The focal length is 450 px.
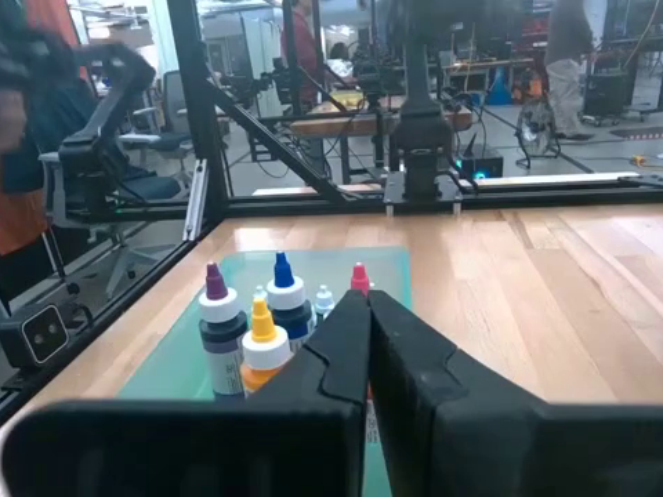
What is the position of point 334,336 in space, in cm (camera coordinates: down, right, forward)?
(1.6, 0.1, 8.0)

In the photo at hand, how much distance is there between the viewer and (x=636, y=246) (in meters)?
0.56

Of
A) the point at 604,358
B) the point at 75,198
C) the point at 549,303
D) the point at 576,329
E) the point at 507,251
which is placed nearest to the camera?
the point at 604,358

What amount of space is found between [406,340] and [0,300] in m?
1.48

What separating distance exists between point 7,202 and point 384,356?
2.75 meters

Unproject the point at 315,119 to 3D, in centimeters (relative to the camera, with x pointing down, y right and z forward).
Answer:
(-60.3, -7.5, 209.4)

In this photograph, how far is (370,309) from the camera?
0.311ft

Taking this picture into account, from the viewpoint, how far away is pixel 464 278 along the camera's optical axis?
52.2 centimetres

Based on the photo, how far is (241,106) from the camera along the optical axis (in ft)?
2.48

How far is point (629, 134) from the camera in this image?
4.88m

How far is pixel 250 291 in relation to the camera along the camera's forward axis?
470 millimetres

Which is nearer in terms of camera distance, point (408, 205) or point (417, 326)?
point (417, 326)

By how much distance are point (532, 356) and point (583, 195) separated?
447 mm

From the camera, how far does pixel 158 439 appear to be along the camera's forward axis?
0.04 m

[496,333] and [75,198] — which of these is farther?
[75,198]

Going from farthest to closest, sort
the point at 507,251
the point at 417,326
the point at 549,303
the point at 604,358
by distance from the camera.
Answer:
the point at 507,251 → the point at 549,303 → the point at 604,358 → the point at 417,326

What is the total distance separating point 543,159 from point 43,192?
4.41 metres

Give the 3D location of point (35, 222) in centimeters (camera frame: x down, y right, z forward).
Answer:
(-14.2, -165.0, 244.5)

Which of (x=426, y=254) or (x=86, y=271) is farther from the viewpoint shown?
(x=86, y=271)

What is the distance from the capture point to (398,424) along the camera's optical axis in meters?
0.08

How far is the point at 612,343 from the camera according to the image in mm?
387

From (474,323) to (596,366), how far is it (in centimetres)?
10.5

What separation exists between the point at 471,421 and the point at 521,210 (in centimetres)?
73.5
